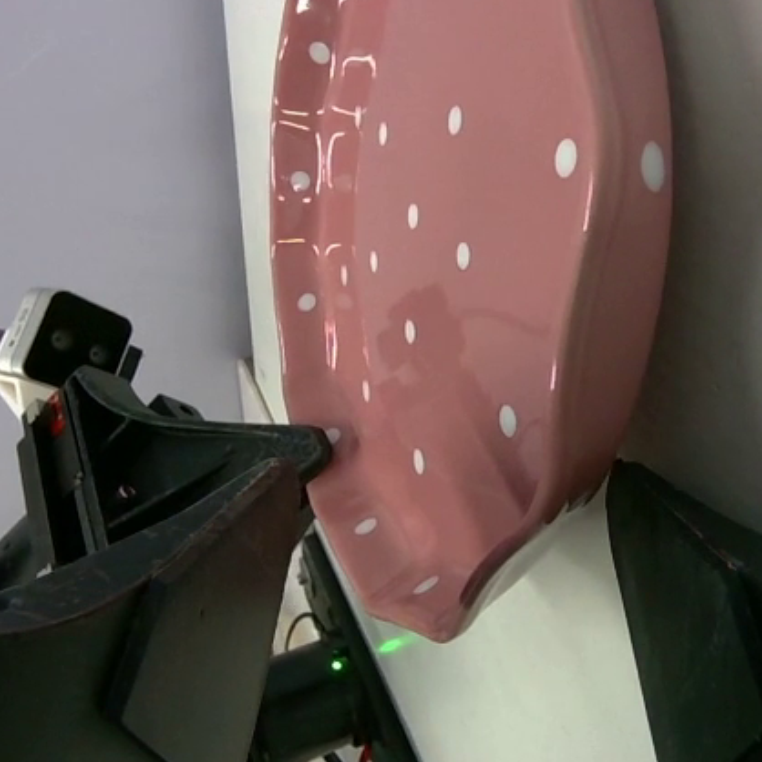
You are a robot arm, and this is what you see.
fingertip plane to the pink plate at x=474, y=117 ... 0.07 meters
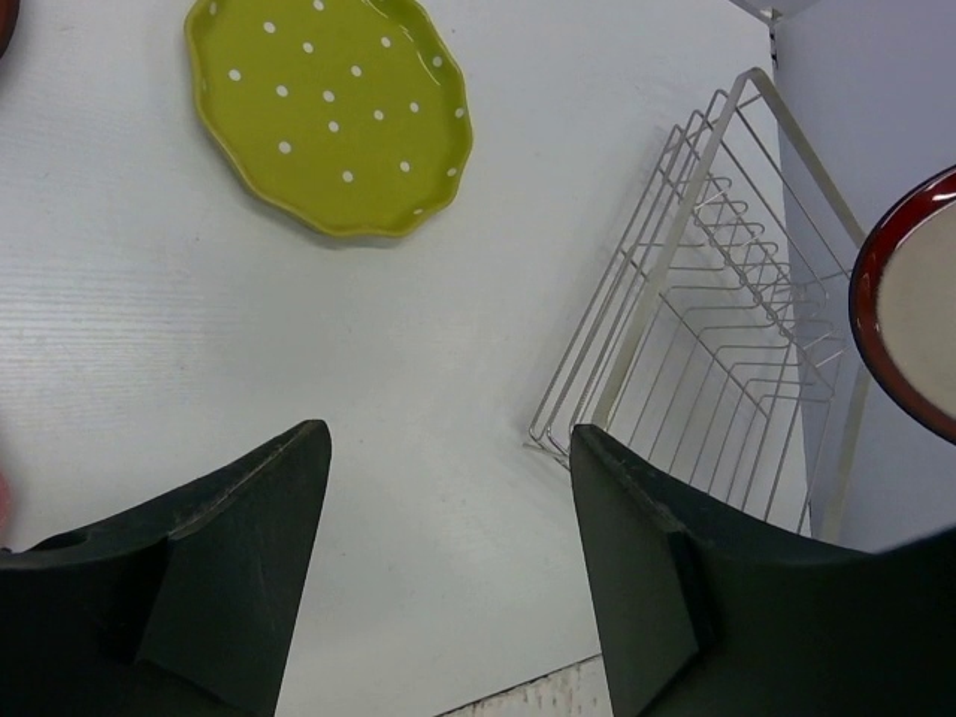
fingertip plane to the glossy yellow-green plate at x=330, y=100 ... 0.30 meters
